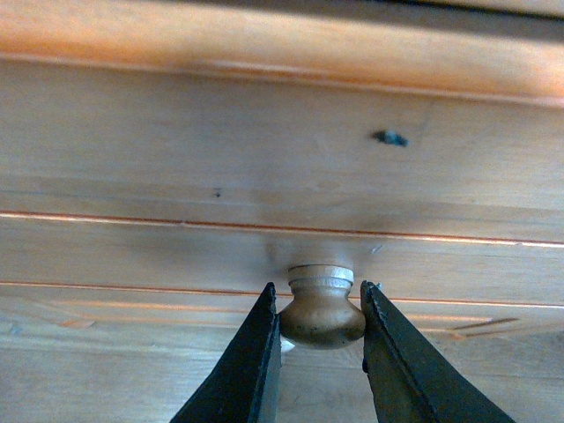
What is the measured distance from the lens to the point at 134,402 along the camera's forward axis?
36.6 centimetres

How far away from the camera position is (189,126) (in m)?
0.05

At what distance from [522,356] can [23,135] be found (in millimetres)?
534

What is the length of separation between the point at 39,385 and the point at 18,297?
0.31m

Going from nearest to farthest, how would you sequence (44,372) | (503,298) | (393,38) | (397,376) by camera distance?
1. (393,38)
2. (397,376)
3. (503,298)
4. (44,372)

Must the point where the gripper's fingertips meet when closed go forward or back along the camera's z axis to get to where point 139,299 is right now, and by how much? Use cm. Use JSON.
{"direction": "forward", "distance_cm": 3.5}

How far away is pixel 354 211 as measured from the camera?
64mm

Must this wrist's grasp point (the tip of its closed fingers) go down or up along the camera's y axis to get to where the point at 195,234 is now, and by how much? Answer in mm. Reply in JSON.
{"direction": "up", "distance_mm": 18}

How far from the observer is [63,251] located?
0.272ft

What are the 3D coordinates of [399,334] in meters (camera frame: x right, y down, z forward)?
(0.025, 0.026, 0.076)

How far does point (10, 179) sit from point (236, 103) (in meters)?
0.04

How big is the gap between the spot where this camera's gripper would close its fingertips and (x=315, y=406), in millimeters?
339

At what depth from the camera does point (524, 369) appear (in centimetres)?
41.9

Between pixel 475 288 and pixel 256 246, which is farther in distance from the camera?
pixel 475 288

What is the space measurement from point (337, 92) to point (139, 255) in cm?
6.4

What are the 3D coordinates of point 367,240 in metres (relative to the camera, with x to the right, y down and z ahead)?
(0.019, 0.005, 0.076)

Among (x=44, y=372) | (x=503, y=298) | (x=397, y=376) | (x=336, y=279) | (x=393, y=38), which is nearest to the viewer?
(x=393, y=38)

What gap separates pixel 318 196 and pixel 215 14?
3.3cm

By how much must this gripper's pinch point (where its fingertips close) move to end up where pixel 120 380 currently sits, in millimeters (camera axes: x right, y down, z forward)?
(-182, 154, 272)

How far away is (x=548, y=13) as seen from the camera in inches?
1.42

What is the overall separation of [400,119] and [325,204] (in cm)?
2.2

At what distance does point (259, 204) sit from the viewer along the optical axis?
0.06 m

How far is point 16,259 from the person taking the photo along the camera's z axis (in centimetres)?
9.0

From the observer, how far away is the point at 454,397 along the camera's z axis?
0.198ft

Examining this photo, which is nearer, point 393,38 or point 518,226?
point 393,38

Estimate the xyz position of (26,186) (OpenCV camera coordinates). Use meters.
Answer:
(-0.045, -0.005, 0.061)
